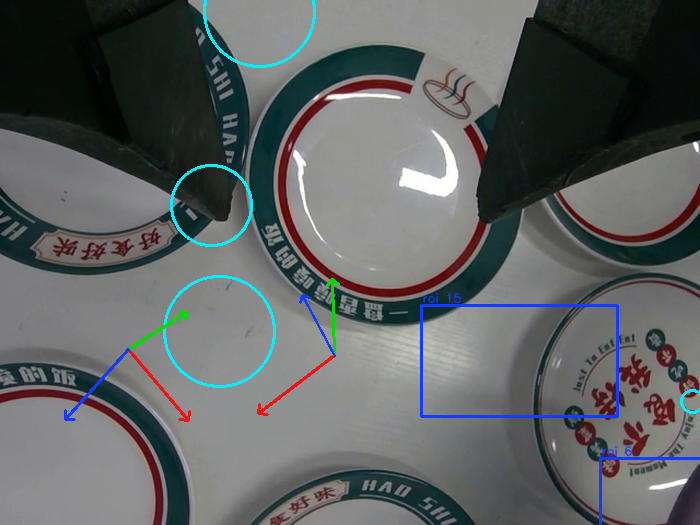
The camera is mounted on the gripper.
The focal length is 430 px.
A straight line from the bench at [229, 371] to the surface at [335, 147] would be 17.3 cm long.
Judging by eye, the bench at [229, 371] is 29.5 cm from the camera.
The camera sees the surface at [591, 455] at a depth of 33.3 cm.
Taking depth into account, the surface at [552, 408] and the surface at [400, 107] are 25.7 cm apart.
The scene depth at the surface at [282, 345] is 30.1 cm.
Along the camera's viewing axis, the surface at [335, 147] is 30.6 cm out.
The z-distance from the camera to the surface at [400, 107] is 31.5 cm.
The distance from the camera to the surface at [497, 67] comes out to 33.4 cm.
